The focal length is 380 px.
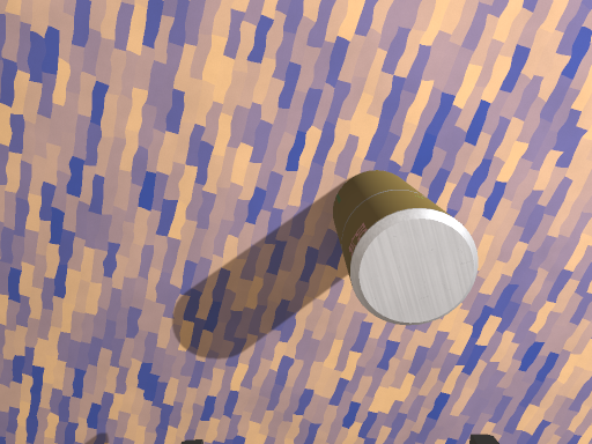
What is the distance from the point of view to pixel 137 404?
37.2 centimetres

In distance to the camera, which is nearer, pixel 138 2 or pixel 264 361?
pixel 138 2

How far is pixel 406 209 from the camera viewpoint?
0.19 meters

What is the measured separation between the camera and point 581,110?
0.942 ft

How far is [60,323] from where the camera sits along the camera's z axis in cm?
34.6

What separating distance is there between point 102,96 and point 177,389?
0.879 feet

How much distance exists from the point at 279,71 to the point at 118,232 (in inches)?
7.30

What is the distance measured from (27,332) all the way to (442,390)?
389 millimetres

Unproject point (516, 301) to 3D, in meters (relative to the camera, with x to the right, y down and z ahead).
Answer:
(0.192, 0.069, 0.335)

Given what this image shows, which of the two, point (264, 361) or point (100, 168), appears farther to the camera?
point (264, 361)

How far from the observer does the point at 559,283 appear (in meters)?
0.33

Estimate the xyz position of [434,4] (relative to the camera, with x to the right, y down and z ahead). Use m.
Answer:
(0.096, -0.152, 0.267)

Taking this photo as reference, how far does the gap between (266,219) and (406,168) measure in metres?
0.12

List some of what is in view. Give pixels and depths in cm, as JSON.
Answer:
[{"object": "can", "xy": [402, 250], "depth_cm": 19.1}]

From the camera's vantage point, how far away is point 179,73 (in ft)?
0.93

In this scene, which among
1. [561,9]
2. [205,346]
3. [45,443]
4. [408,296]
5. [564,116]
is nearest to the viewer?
[408,296]

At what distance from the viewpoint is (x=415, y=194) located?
22.1 centimetres

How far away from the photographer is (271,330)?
13.62 inches
